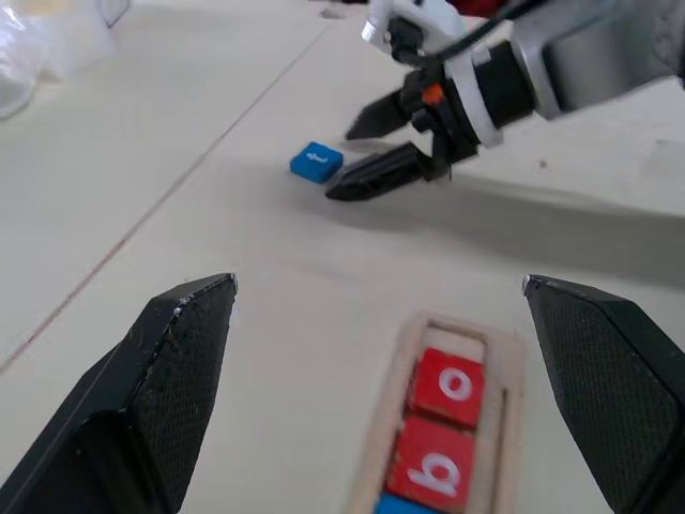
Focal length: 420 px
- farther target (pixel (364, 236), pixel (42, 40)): Pixel (42, 40).
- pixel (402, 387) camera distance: 19.9 cm.
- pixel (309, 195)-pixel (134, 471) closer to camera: Pixel (134, 471).
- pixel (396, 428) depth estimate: 18.5 cm.
